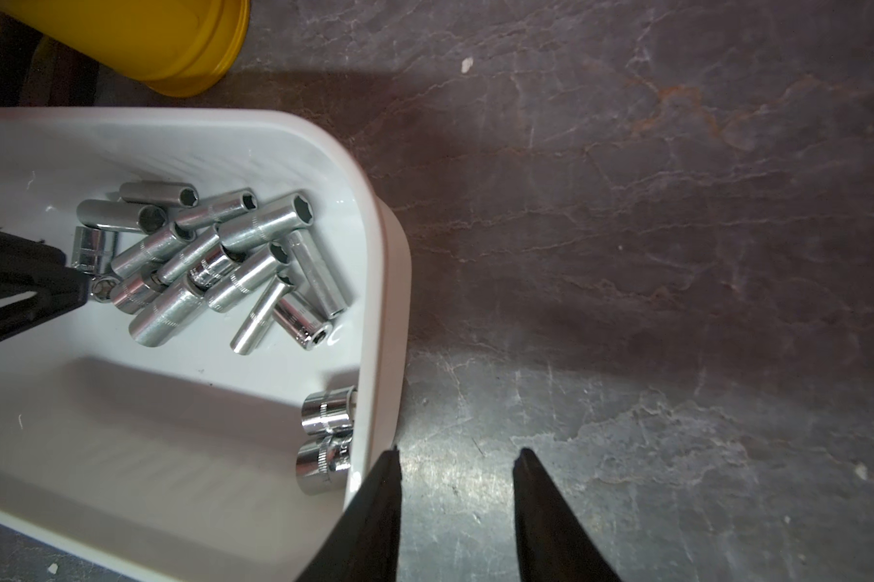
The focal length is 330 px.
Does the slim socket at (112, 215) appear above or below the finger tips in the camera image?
above
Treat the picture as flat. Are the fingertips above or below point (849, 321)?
below
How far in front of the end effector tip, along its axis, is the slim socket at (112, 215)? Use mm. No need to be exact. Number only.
127
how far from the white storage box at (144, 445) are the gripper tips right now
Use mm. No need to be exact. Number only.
202
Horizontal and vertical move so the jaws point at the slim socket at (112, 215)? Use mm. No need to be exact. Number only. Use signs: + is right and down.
(-204, -36)
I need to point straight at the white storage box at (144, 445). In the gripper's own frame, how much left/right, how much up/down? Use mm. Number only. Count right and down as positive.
(-177, 72)
